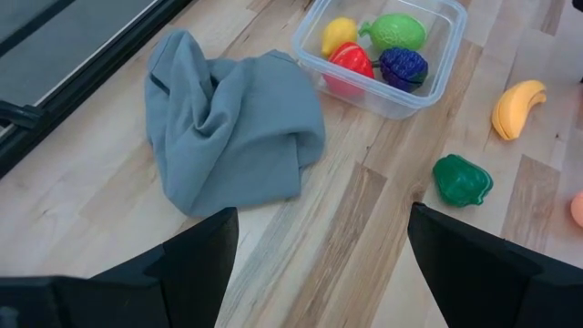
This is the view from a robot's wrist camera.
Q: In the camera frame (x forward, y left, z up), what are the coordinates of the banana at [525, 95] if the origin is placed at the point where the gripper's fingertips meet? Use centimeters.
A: (24.2, -26.8, 10.6)
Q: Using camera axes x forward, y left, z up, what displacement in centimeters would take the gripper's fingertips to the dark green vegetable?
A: (18.5, -16.1, 0.4)
